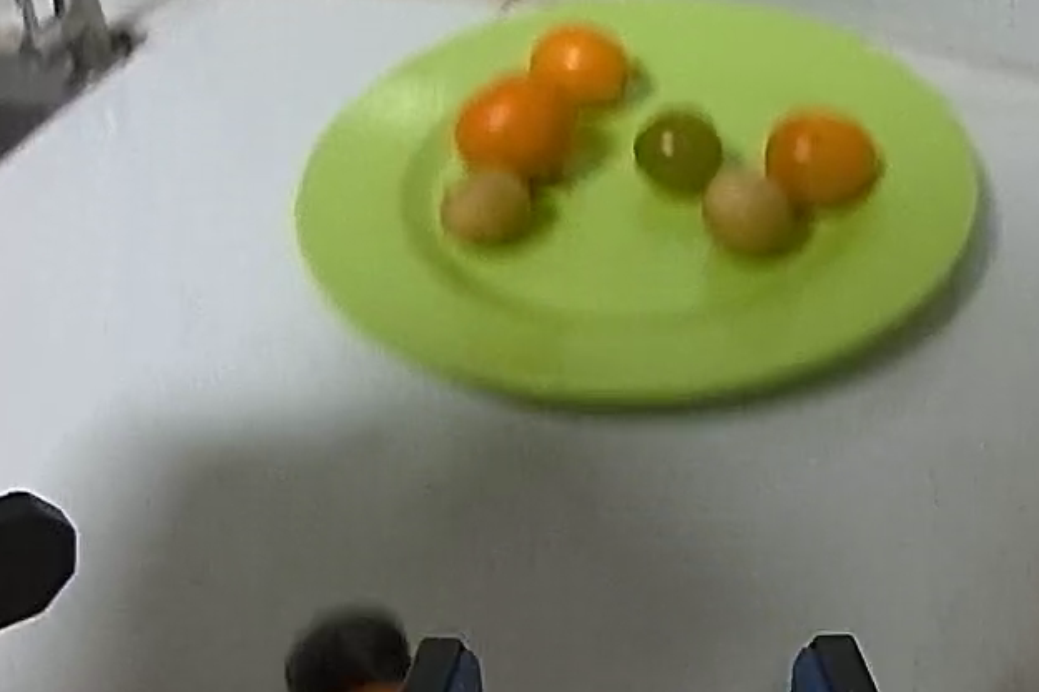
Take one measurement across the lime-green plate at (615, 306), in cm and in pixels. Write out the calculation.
True size: about 21.3 cm
Opposite edges: (298, 200), (976, 200)
Size in pixels = 976 - 298 = 678 px
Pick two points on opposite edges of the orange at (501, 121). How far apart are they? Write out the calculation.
True size: about 3.8 cm
Opposite edges: (459, 111), (572, 139)
Size in pixels = sqrt((572 - 459)^2 + (139 - 111)^2) = 116 px
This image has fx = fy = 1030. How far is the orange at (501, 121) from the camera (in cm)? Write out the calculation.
Distance from the camera = focal length * true size / size in pixels = 1030 * 3.8 / 116 = 33.7 cm
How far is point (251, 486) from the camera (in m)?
0.258
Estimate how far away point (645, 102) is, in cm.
36.4
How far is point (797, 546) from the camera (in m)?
0.238
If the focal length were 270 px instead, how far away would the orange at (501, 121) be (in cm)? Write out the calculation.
Distance from the camera = focal length * true size / size in pixels = 270 * 3.8 / 116 = 8.8 cm
